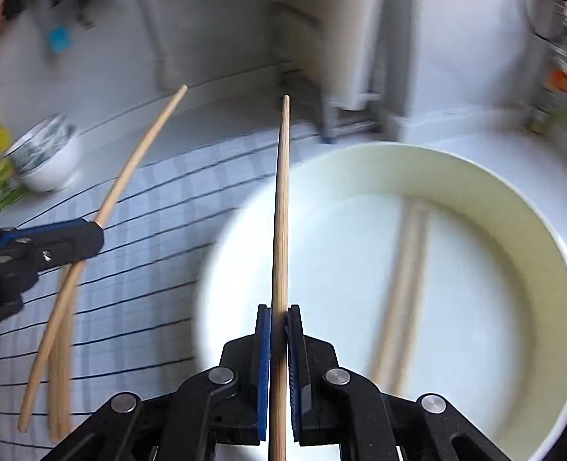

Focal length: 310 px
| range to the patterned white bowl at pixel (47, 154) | 368 mm |
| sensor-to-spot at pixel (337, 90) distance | 321 mm |
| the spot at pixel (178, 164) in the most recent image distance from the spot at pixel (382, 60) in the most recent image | 292 mm |
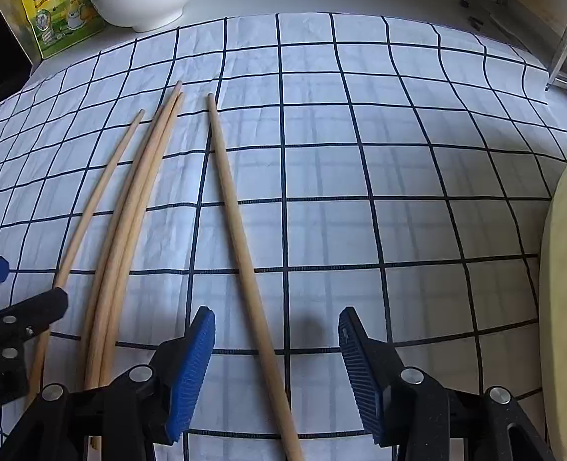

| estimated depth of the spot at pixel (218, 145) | 182 mm |
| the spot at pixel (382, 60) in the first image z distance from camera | 322 mm |
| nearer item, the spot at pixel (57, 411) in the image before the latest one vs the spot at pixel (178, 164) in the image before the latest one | the spot at pixel (57, 411) in the image before the latest one |
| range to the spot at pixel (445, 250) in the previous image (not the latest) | 253 mm |
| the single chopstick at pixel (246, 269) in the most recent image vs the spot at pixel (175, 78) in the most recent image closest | the single chopstick at pixel (246, 269) in the most recent image |
